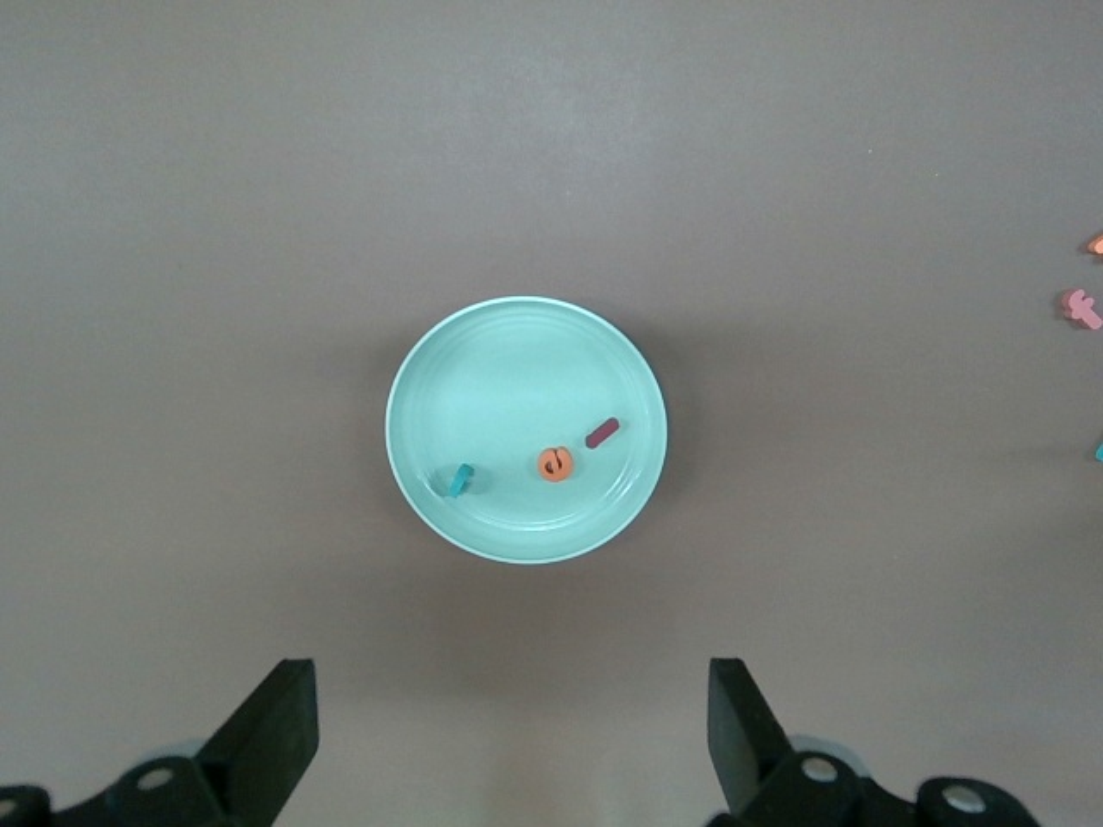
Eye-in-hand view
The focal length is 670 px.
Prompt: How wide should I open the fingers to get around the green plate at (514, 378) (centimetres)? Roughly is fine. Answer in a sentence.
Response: The real width of the green plate at (514, 378) is roughly 20 centimetres.

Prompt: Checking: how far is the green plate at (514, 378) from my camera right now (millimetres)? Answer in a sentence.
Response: The green plate at (514, 378) sits 479 millimetres from the camera.

